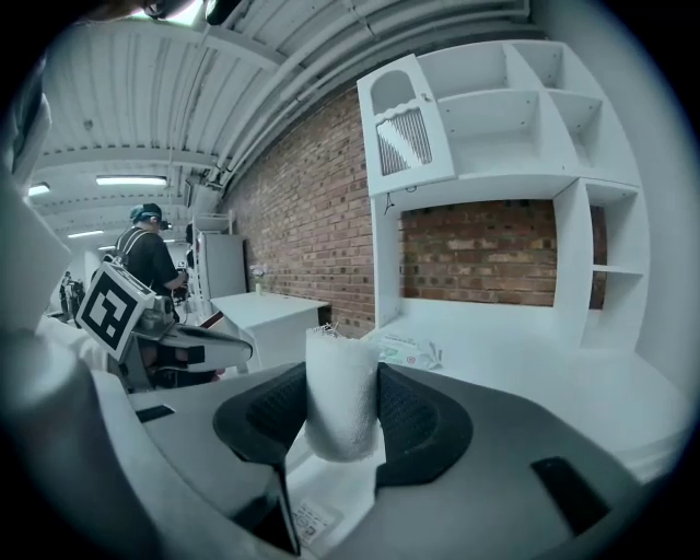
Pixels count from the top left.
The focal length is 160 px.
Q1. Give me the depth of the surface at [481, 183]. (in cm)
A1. around 39 centimeters

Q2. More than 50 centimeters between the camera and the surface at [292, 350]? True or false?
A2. true

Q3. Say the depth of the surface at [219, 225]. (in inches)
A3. around 88 inches

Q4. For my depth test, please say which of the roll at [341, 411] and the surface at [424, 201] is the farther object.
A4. the surface at [424, 201]

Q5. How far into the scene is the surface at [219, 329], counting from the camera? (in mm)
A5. around 1246 millimeters

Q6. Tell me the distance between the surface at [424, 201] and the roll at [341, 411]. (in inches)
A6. around 29 inches

